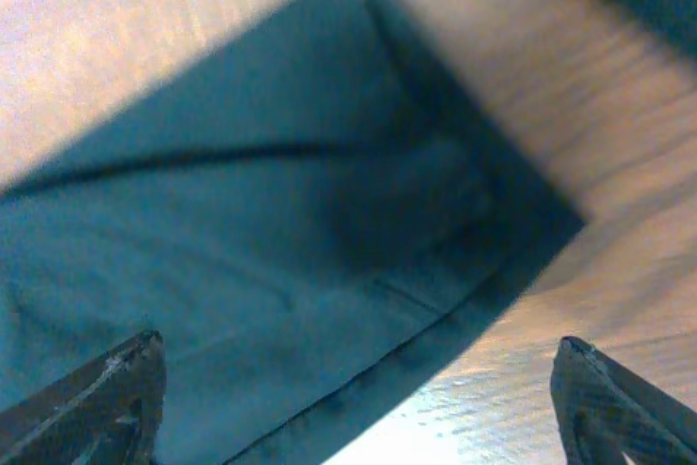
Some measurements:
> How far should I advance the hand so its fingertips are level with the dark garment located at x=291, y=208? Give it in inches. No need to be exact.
Estimated 4 inches.
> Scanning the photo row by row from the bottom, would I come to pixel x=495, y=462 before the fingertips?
Yes.
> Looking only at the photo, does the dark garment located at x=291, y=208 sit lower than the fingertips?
No.
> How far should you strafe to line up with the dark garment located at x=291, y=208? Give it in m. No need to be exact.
It's 0.03 metres to the left.
